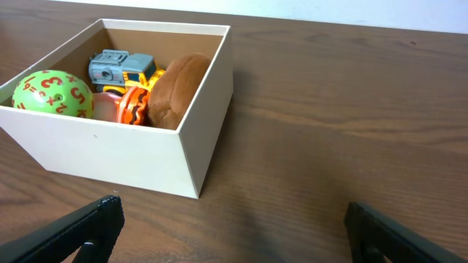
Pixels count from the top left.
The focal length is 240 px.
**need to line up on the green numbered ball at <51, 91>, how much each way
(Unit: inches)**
I'd say 6.5 in to the left and 0.6 in up.

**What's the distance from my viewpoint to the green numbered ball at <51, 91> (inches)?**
That's 8.5 in.

